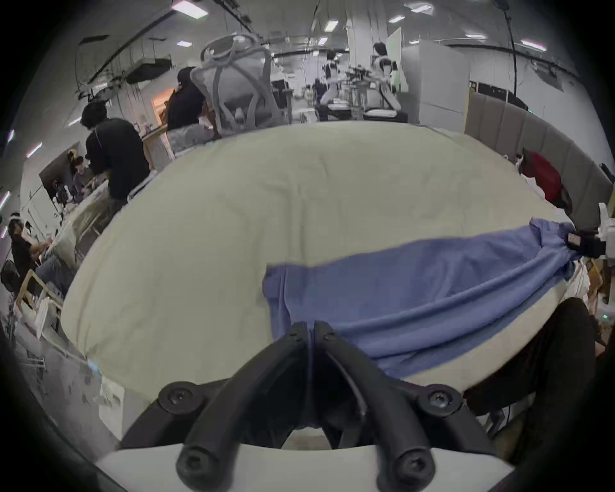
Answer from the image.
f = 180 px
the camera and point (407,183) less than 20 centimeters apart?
no
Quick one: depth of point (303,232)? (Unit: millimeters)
260 millimeters
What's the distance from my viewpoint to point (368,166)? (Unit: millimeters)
398 millimeters
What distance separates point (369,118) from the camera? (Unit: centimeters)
229.6 centimeters
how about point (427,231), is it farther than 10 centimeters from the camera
yes
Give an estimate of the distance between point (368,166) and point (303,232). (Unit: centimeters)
27.1 centimeters
